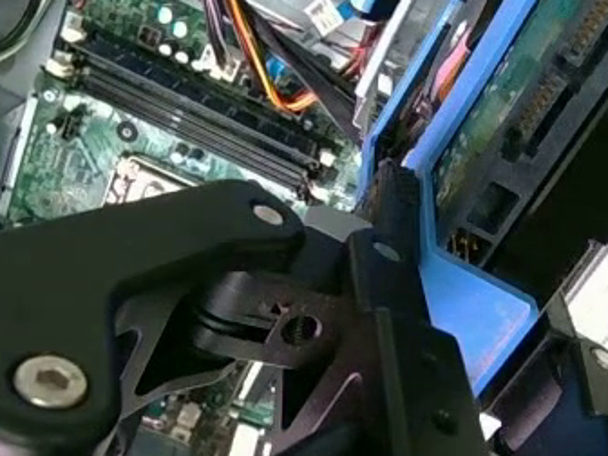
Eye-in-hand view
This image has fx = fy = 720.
Prompt: what is distance between the surface at (254,53) and the surface at (380,446)
Round it. Answer in a sentence.
Response: Going straight from the surface at (254,53) to the surface at (380,446) covers 11in.

Prompt: Work out whether the surface at (380,446) or the surface at (158,114) is the more distant one. Answer in a sentence.
Response: Comparing the surface at (380,446) with the surface at (158,114), the object at greater depth is the surface at (158,114).

Prompt: How far is the surface at (265,292) from me, looking through this camera? Round it. Answer in a sentence.
Response: From the look of it, the surface at (265,292) is 4in from the camera.

Prompt: how much further is the surface at (500,411) than the surface at (33,265) from the cam
Round it. Answer in a sentence.
Response: The front-to-back separation from the surface at (33,265) back to the surface at (500,411) is 2in.

Prompt: In terms of distance from the camera, does the surface at (254,53) exceed the surface at (129,308)? Reply YES or NO.
Response: YES

Prompt: Please determine how far apart the surface at (265,292) and the surface at (500,411) are. Round it. Answer in a sentence.
Response: As the crow flies, the surface at (265,292) to the surface at (500,411) is 2in.

Prompt: How far is the surface at (158,114) located from the surface at (33,265)? Round it. Answer in a sentence.
Response: In the real scene, the surface at (158,114) and the surface at (33,265) are separated by 13in, point to point.

